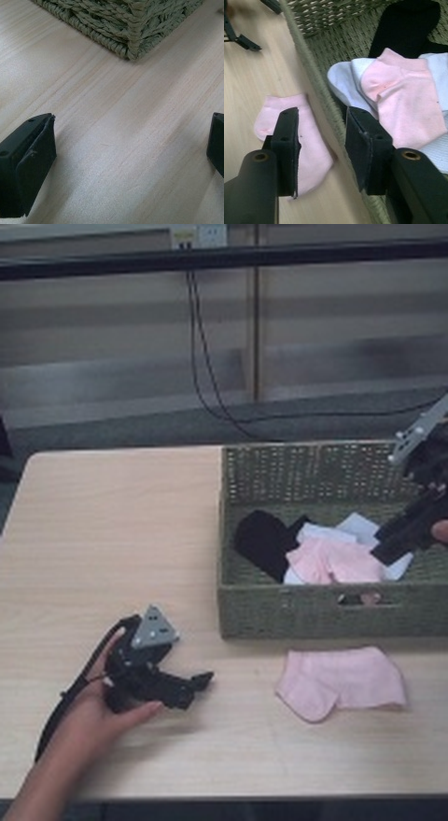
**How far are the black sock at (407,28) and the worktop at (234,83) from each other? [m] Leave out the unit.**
0.288

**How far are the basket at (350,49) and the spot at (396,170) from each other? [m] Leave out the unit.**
0.287

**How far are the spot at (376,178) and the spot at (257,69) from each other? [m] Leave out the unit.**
0.311

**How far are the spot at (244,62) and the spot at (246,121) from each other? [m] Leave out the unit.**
0.107

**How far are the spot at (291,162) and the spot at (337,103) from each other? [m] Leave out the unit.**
0.240

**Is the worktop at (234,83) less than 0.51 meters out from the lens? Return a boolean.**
True

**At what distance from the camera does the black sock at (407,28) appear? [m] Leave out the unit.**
0.319

